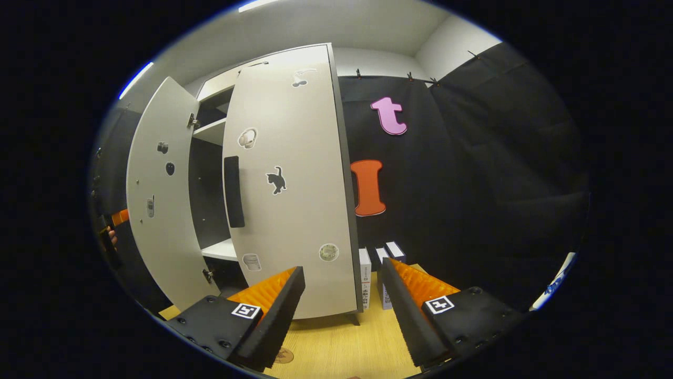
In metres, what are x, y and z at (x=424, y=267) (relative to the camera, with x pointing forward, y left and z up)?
(0.837, -0.530, -0.513)

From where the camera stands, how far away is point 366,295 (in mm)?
554

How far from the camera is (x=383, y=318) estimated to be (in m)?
0.458

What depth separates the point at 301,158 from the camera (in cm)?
35.2

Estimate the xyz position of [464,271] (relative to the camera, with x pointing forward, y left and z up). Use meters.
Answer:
(0.724, -0.804, -0.561)

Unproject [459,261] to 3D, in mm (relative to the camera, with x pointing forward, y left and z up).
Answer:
(778, -781, -493)

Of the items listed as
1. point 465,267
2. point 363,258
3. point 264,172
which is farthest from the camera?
point 465,267

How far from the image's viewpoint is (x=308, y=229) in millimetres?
355

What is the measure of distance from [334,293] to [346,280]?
0.176 ft

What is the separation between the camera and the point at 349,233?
369 mm

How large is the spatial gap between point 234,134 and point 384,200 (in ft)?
2.382

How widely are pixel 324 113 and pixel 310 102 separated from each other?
5.0 cm

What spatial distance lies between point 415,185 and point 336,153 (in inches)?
24.57

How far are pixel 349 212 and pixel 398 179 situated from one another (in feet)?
1.831

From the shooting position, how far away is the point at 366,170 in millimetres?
820

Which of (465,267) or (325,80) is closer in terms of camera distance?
(325,80)

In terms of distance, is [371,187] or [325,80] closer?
[325,80]

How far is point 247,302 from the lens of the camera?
0.248 feet

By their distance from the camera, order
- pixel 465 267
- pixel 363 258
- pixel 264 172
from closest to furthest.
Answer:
pixel 264 172
pixel 363 258
pixel 465 267

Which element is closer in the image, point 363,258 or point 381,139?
point 363,258

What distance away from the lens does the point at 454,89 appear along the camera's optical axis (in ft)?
2.205

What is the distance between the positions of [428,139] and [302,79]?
0.781 meters

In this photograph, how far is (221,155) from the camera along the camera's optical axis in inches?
23.33
